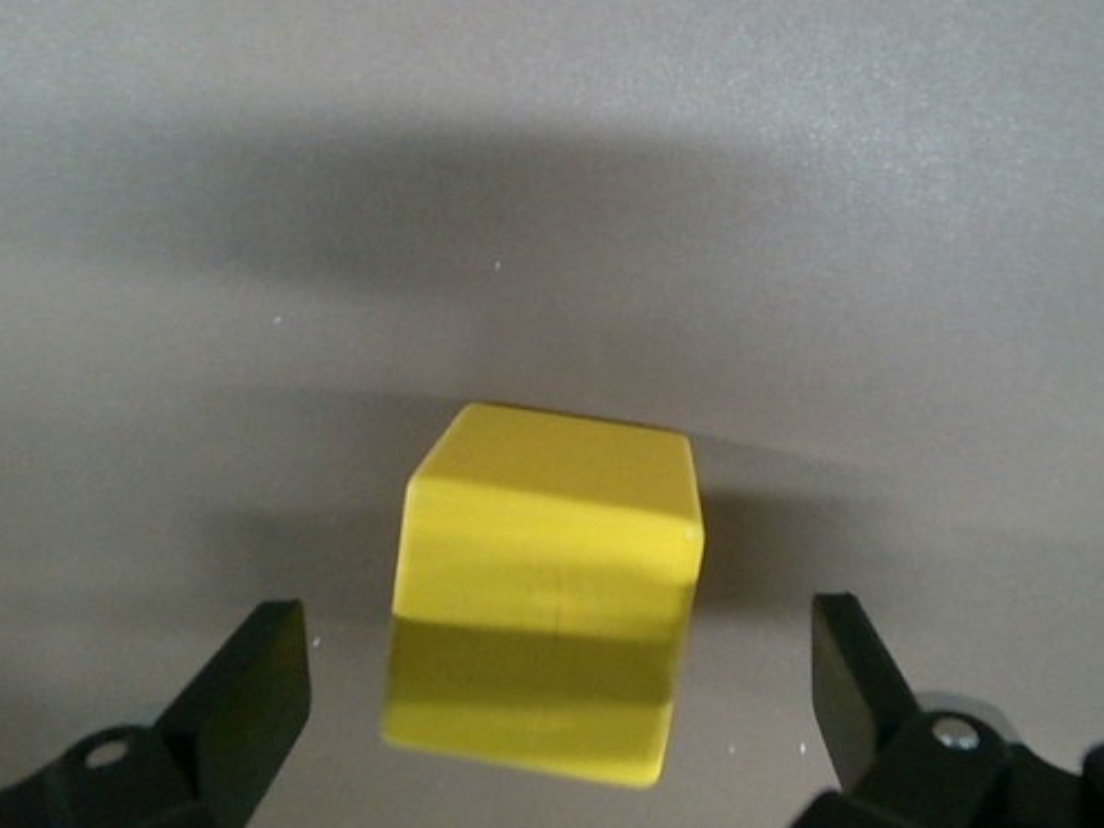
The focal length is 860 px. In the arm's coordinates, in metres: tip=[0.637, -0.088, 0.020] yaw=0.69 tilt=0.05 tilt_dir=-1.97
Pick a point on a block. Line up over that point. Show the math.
Block: pixel (550, 535)
Where the gripper would land: (560, 619)
Offset right in the picture ≈ 0.001 m
Offset up in the picture ≈ 0.024 m
Picture right, in the arm's axes = (cos(yaw), sin(yaw)) = (cos(0.69), sin(0.69)) = (0.771, 0.637)
Picture up, in the arm's axes = (-sin(yaw), cos(yaw)) = (-0.637, 0.771)
Move = offset right * picture right + offset up * picture up = 0.001 * (0.771, 0.637) + 0.024 * (-0.637, 0.771) = (-0.015, 0.019) m
New position = tip + move = (0.637, -0.088) + (-0.015, 0.019) = (0.622, -0.069) m
Distance to move = sqrt((-0.015)^2 + 0.019^2) = 0.024 m
Lined up to begin with (within 0.02 m)? 0.024 >= 0.02, so no
